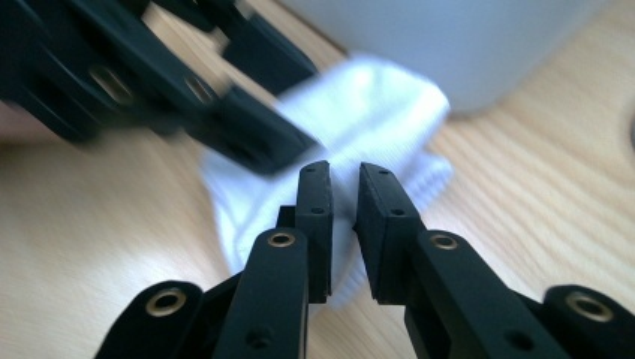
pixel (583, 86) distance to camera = 17.5 centimetres.
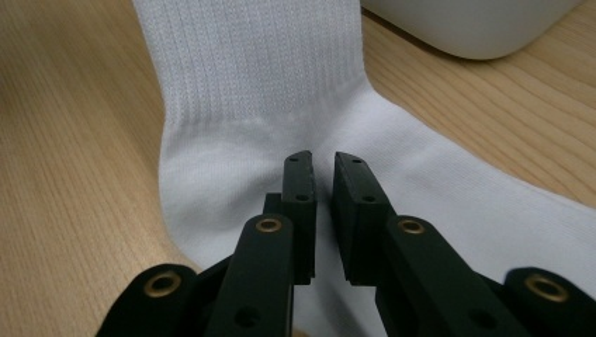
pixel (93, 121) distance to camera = 14.1 centimetres.
